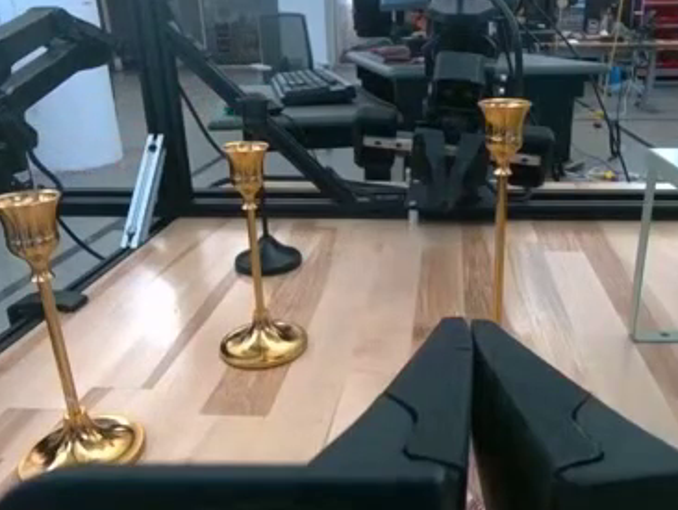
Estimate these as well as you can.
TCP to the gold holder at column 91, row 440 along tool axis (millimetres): 197
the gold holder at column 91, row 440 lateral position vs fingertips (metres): 0.20 to the left
